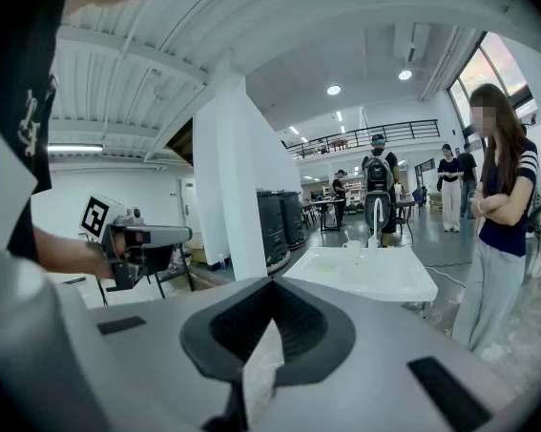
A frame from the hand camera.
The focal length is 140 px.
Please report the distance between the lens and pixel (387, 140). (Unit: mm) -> 4389
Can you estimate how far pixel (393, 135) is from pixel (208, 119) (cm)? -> 660
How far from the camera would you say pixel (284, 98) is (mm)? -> 5099
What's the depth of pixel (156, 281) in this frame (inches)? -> 61
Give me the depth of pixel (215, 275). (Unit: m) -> 1.79
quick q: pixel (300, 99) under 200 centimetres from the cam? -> no
